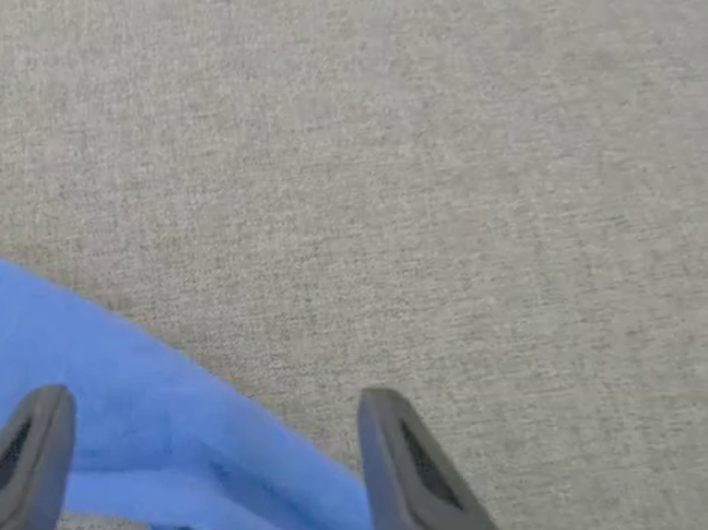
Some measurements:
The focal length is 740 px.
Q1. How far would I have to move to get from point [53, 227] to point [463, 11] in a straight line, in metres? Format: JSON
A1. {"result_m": 0.148}

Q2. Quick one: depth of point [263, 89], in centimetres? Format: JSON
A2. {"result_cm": 22.5}

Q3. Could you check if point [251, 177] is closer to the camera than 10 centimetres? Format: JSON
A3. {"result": false}

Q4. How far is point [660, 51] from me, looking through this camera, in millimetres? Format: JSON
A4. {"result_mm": 255}

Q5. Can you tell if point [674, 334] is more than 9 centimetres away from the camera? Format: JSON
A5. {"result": true}

